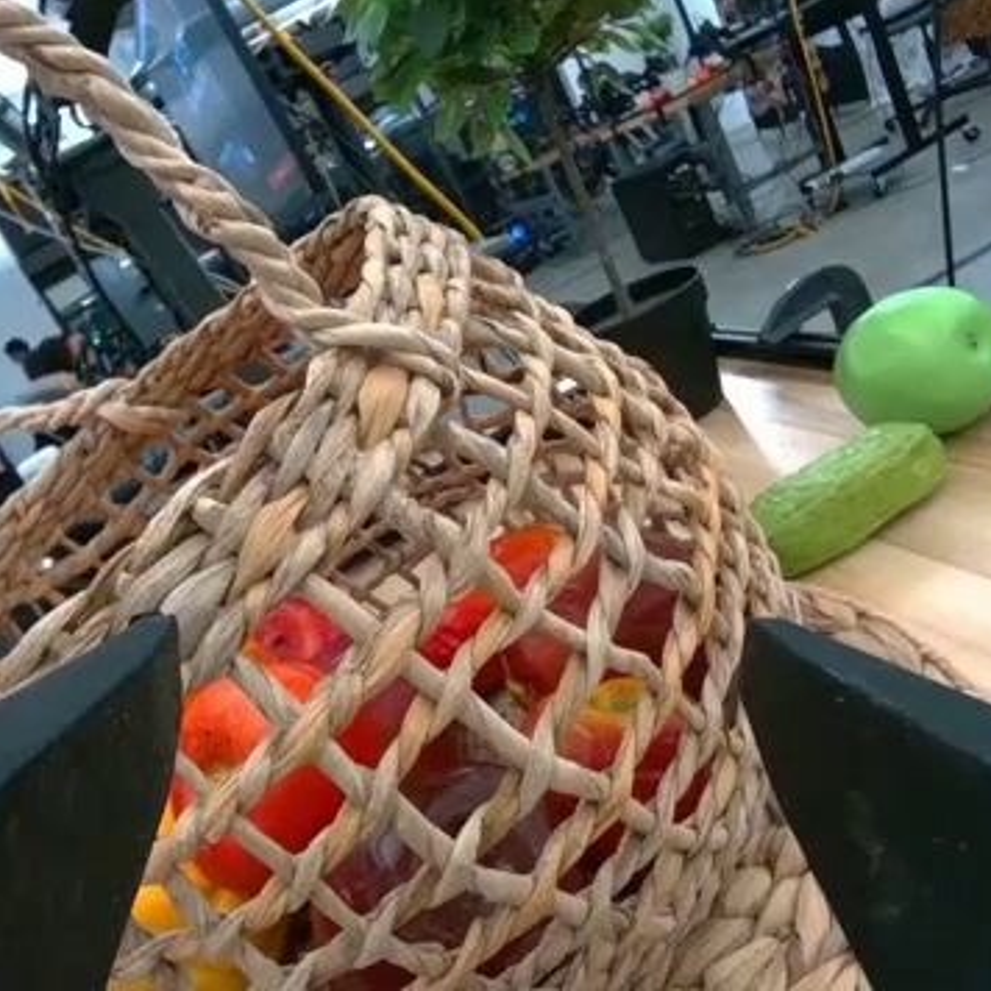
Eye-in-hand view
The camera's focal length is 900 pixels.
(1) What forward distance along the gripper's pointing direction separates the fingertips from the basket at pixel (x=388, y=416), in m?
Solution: 0.089
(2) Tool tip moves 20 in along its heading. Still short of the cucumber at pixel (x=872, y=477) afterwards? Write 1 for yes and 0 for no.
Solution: 0
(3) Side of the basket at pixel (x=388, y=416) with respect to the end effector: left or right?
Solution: left
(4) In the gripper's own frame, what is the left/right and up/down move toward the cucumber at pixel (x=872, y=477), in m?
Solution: right 0.226, down 0.091
